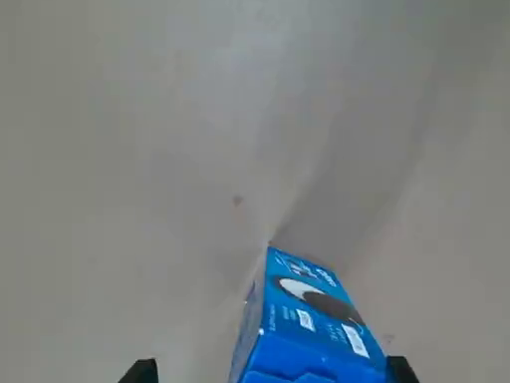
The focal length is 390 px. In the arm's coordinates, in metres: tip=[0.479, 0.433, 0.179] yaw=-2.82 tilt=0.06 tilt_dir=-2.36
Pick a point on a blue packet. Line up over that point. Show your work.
Blue packet: at (304, 358)
Spot straight below the gripper: (275, 360)
Error right in the image ≈ 0.012 m
Error up in the image ≈ 0.003 m
Image right, in the arm's axes = (cos(yaw), sin(yaw)) = (cos(-2.82), sin(-2.82)) = (-0.949, -0.316)
Image up, in the arm's axes = (-sin(yaw), cos(yaw)) = (0.316, -0.949)
Move = error right · image right + error up · image up = 0.012 · (-0.949, -0.316) + 0.003 · (0.316, -0.949) = (-0.010, -0.007) m
New position = tip + move = (0.479, 0.433) + (-0.010, -0.007) = (0.469, 0.426) m
Distance to move = √((-0.010)² + (-0.007)²) = 0.012 m
Lined up before the move (within 0.02 m)? 0.012 < 0.02, so yes
